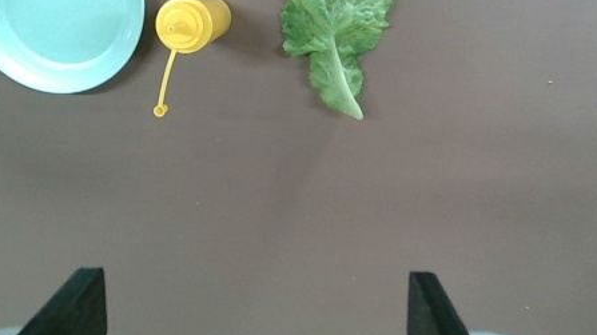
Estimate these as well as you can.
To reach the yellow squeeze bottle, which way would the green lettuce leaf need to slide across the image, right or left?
left

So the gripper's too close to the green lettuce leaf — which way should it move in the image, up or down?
down

